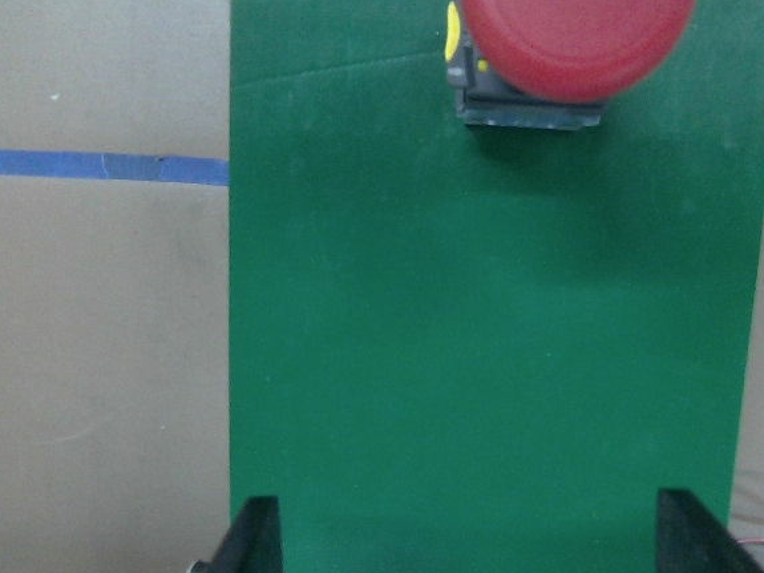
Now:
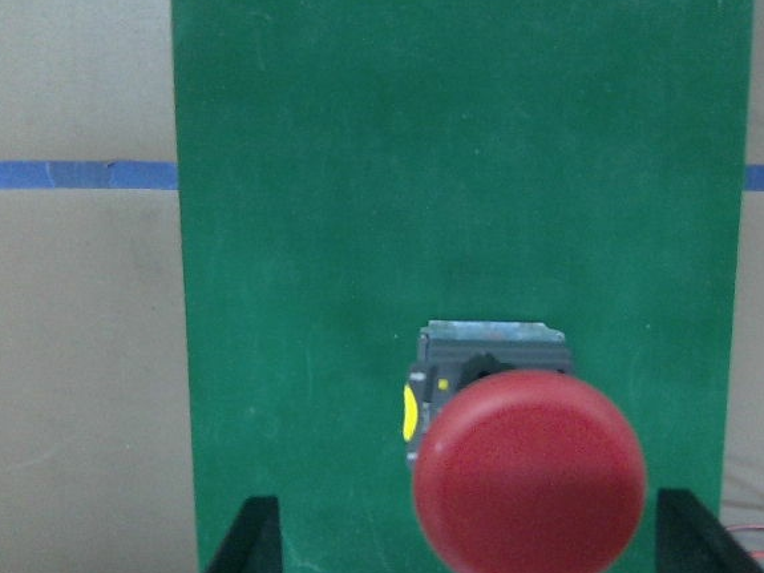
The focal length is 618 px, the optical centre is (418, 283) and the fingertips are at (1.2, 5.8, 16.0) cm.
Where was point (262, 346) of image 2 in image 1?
[299, 333]
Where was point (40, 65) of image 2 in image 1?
[101, 63]
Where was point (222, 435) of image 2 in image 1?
[257, 417]
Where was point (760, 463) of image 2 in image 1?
out of view
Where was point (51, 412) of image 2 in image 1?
[92, 391]
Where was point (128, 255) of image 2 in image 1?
[172, 246]
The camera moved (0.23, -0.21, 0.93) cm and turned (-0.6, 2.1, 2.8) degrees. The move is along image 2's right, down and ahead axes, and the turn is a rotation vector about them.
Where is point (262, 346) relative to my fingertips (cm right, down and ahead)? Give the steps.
In image 1: (299, 333)
Lens distortion: small
With the camera's turn undone = (299, 333) rotated by (0.6, -2.1, -2.8) degrees = (278, 333)
Parallax in x = 278 - 262 = 16 px
Pixels from centre = 278 - 418 = -140 px
Depth = (focal length * move right - pixels from centre * move ahead) / parallax = (618 * 0.23 - (-140) * 0.93) / 16 = (142.14 - (-130.2)) / 16 = 272.34 / 16 = 17.0 cm
Right of the camera = (x - centre x) * depth / focal length = (262 - 418) * 17.0 / 618 = -4.3 cm
Down from the camera = (y - centre y) * depth / focal length = (346 - 283) * 17.0 / 618 = 1.7 cm
From the fingertips = (right, down, depth) - fingertips = (-4.3, 1.7, 17.0) - (1.2, 5.8, 16.0) = (-5.5, -4.1, 1.0) cm
Between the fingers? no
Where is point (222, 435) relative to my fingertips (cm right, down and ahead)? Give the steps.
In image 1: (257, 417)
Lens distortion: small
With the camera's turn undone = (257, 417) rotated by (0.6, -2.1, -2.8) degrees = (240, 420)
Parallax in x = 240 - 222 = 18 px
Pixels from centre = 240 - 418 = -178 px
Depth = (focal length * move right - pixels from centre * move ahead) / parallax = (618 * 0.23 - (-178) * 0.93) / 18 = (142.14 - (-165.54)) / 18 = 307.68 / 18 = 17.1 cm
Right of the camera = (x - centre x) * depth / focal length = (222 - 418) * 17.1 / 618 = -5.4 cm
Down from the camera = (y - centre y) * depth / focal length = (435 - 283) * 17.1 / 618 = 4.2 cm
From the fingertips = (right, down, depth) - fingertips = (-5.4, 4.2, 17.1) - (1.2, 5.8, 16.0) = (-6.6, -1.6, 1.1) cm
Between the fingers? no
